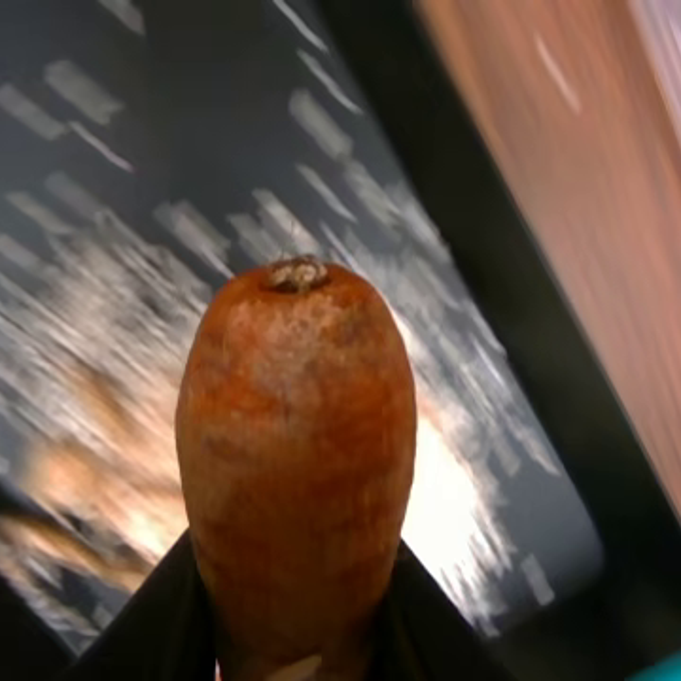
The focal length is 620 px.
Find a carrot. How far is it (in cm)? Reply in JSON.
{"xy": [297, 413], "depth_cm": 6.4}
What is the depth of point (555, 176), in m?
0.176
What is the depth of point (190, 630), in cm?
6.9
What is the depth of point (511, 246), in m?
0.177
